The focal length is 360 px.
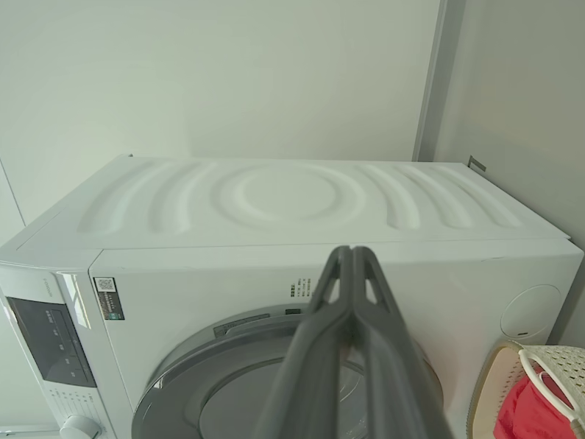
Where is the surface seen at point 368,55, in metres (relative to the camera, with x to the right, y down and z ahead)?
(0.194, -0.417, 0.938)

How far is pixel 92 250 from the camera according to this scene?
1.626 feet

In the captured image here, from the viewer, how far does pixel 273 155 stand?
102.7 cm

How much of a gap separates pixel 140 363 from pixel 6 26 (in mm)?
815

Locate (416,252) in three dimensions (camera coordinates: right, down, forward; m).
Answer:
(0.165, 0.043, 0.462)

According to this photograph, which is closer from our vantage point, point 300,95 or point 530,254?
point 530,254

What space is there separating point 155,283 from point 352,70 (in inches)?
29.27

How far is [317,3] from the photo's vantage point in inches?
34.86

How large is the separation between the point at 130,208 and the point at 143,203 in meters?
0.02

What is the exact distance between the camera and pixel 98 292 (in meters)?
0.46

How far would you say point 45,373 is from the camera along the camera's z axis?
1.701 ft

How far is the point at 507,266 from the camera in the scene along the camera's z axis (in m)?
0.46

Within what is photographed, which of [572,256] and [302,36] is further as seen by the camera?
[302,36]

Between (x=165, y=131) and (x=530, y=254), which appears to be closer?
(x=530, y=254)

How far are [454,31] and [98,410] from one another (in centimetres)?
109.9

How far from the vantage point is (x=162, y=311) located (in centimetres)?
48.5

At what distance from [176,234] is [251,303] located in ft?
0.49

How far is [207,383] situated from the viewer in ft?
1.68

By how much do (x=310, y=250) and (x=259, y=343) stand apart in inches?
5.69

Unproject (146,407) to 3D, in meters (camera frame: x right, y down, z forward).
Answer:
(-0.192, 0.247, 0.473)

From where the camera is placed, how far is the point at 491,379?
20.43 inches
